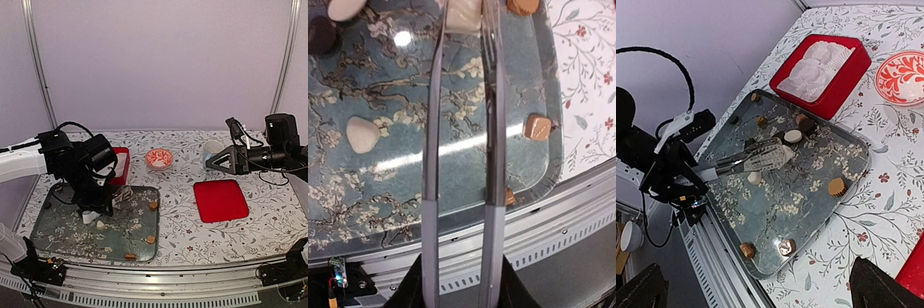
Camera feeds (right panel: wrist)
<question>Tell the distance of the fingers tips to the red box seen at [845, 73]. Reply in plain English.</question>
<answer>The red box seen at [845, 73] sits 423 mm from the gripper's fingertips.</answer>
